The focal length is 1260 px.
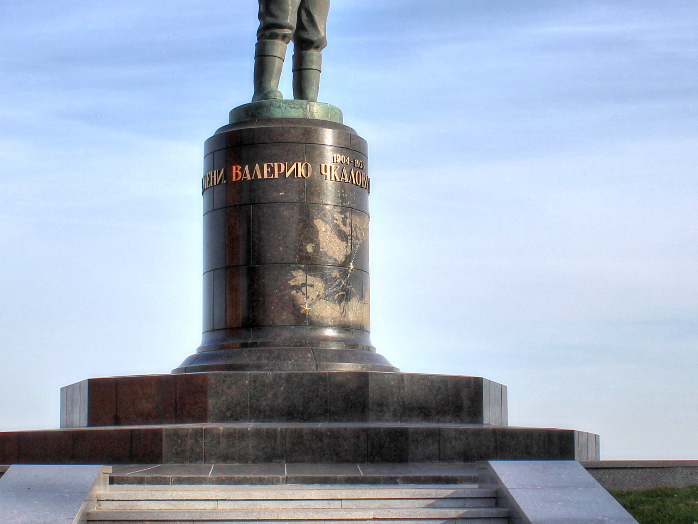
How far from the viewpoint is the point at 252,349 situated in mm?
14898

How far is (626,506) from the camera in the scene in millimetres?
11214

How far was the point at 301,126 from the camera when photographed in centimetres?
1542

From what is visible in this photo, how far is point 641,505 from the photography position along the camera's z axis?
11169mm

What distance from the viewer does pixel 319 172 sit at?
1535cm

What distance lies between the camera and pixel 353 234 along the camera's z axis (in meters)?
15.6

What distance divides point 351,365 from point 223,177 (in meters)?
2.85

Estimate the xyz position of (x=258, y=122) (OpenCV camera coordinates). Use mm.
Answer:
(-1129, -1731, 15502)

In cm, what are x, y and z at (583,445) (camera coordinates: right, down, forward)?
(240, 187, 1322)

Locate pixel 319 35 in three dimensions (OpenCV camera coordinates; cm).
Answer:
(-39, -295, 1624)

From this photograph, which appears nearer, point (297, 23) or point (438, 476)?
point (438, 476)

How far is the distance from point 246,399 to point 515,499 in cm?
417

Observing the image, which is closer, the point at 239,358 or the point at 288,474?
the point at 288,474

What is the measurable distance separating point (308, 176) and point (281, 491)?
540 centimetres

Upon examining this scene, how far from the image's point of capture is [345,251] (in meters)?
15.5

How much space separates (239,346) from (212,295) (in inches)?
37.2

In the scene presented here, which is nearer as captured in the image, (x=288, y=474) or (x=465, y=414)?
(x=288, y=474)

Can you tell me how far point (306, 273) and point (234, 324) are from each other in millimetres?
1064

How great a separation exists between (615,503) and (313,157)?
6430mm

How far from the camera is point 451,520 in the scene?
10353 millimetres

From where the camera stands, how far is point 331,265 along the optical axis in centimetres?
1532
